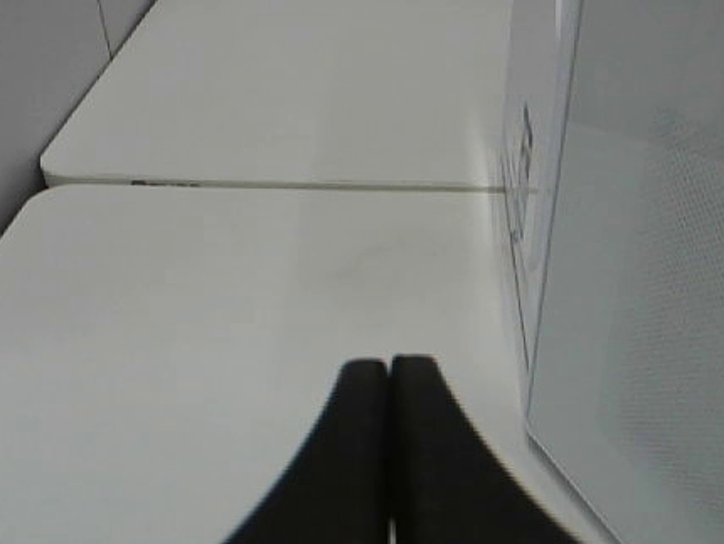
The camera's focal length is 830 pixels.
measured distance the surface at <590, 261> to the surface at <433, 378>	23.4 centimeters
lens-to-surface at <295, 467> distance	9.0 centimeters
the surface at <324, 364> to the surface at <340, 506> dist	38.6 centimeters
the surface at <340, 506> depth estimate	8.2 centimeters
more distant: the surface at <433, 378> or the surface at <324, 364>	The surface at <324, 364>
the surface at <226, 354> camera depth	47.6 centimeters
